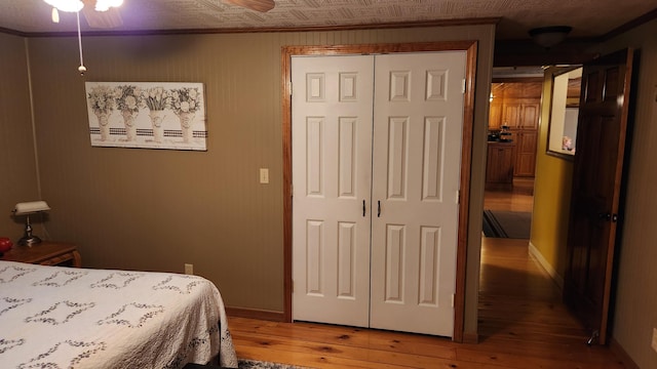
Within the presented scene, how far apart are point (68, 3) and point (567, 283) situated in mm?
3948

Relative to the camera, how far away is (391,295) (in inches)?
126

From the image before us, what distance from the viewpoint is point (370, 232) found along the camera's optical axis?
125 inches

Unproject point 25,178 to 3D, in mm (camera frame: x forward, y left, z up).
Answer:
(3496, 2406, 45)

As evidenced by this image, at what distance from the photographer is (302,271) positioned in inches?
130

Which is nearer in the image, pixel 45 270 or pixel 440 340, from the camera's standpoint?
pixel 45 270

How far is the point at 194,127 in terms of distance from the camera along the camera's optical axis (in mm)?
3277

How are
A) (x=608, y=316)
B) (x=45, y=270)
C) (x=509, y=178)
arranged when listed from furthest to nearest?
(x=509, y=178), (x=608, y=316), (x=45, y=270)

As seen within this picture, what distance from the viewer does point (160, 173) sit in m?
3.42

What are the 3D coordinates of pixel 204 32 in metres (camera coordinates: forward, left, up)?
(3.17, 0.89, 1.10)

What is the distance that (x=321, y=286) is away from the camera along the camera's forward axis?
3301 millimetres

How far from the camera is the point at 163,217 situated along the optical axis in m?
3.48

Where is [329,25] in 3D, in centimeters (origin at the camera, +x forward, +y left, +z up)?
(295, 0, 107)

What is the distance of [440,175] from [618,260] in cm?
134

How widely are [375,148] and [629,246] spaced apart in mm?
1760

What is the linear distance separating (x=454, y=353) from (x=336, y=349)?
0.79 meters

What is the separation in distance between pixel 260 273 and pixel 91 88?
193 cm

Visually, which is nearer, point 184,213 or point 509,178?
point 184,213

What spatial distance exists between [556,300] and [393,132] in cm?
225

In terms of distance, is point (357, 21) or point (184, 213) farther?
point (184, 213)

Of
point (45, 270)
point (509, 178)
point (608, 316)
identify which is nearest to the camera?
point (45, 270)

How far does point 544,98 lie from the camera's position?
490 centimetres

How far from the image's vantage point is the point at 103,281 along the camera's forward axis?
236 cm
